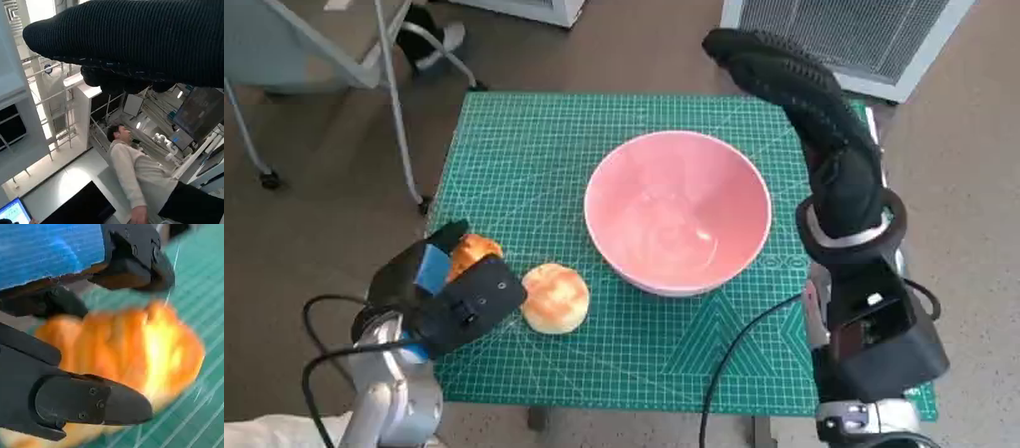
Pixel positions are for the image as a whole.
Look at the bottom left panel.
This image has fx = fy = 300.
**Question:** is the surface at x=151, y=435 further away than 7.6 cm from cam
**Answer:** Yes.

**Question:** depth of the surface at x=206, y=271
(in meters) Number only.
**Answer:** 0.255

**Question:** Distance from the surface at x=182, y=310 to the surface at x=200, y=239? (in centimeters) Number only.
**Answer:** 10.3

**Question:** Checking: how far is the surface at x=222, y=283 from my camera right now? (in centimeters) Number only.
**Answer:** 24.4

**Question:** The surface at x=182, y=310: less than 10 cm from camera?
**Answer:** No.

